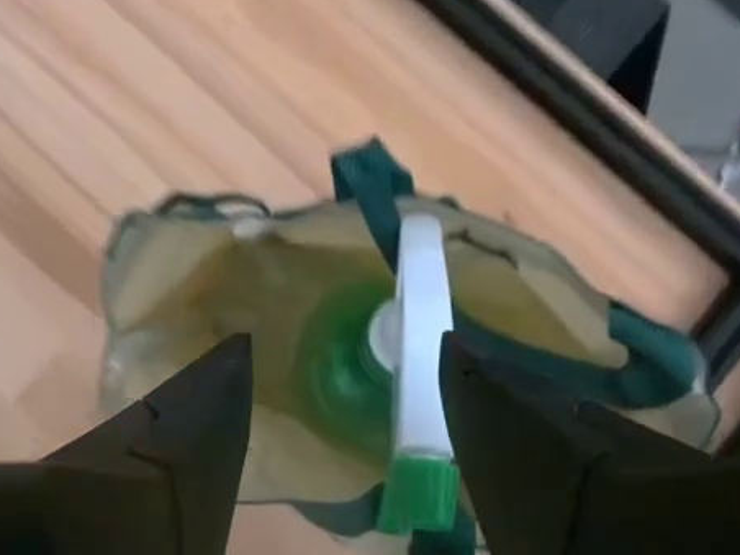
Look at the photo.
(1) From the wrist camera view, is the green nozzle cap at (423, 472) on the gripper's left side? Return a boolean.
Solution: False
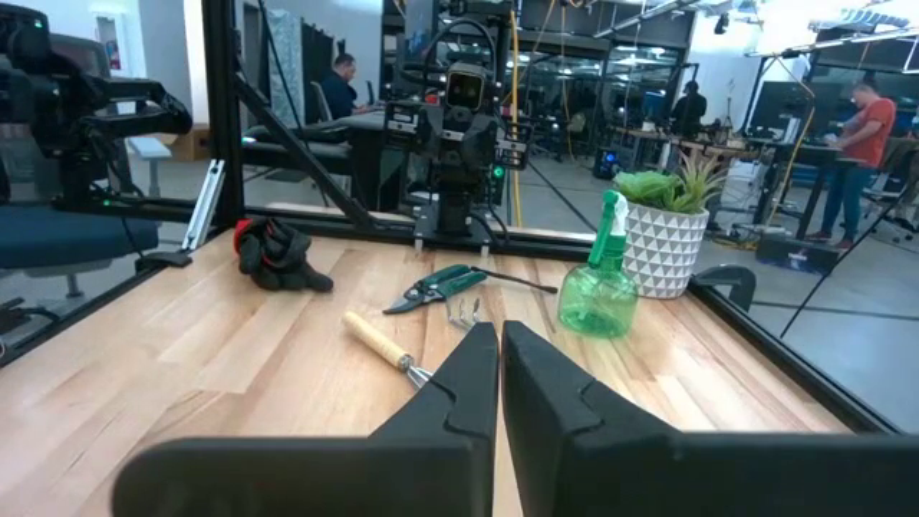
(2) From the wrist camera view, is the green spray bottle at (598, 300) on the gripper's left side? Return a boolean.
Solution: False
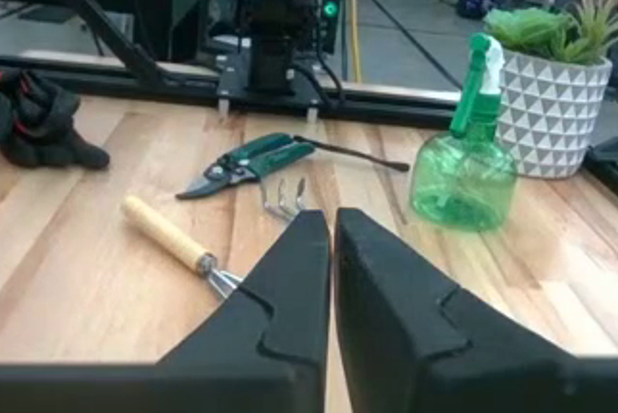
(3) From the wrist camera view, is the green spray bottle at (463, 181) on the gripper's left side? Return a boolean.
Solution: False
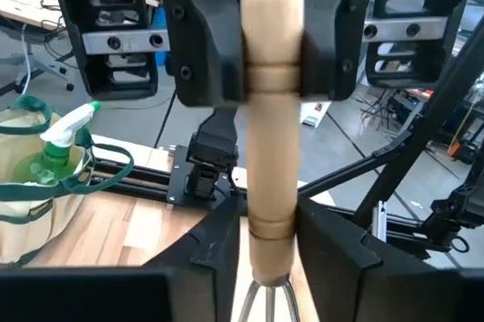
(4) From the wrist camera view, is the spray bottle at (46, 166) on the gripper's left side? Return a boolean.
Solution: True
